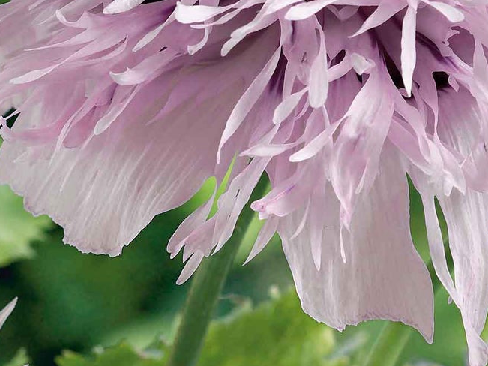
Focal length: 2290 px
- What's the length of the vector from the lower petal of poppy located at (130, 157) to the surface at (80, 51) in meters?
- 0.016 meters
- Are the camera and the lower petal of poppy located at (130, 157) separated by more than 0.2 meters?
- yep
- I'd like the distance from the camera to the surface at (80, 51). Use meters.
- 0.259 meters
- i need the depth for the surface at (93, 171)
Use meters.
- 0.266 meters
- Along the viewing direction, how far away is the surface at (285, 41) in meters?
- 0.259 meters
- i need the depth for the surface at (326, 279)
Use meters.
- 0.260 meters
- If you stretched a string from the surface at (326, 279) straight to the surface at (285, 41), how long would it be in meters?
- 0.027 meters
